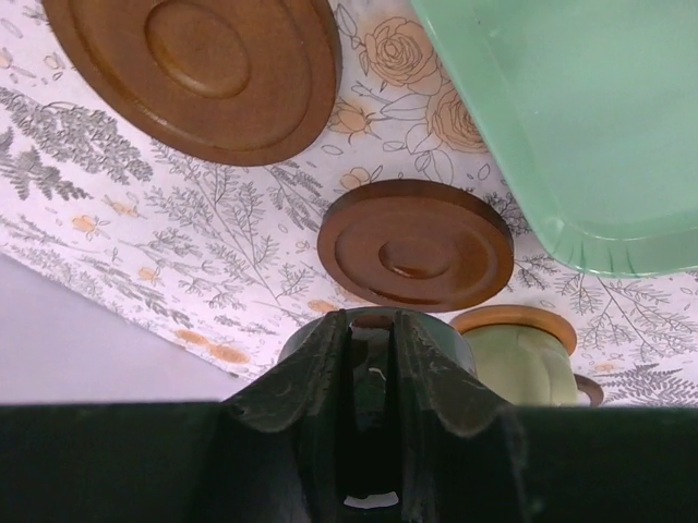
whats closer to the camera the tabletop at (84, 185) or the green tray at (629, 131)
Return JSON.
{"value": "green tray"}
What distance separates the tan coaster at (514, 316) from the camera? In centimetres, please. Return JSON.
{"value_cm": 29.5}
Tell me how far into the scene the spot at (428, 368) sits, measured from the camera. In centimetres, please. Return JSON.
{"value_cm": 9.4}
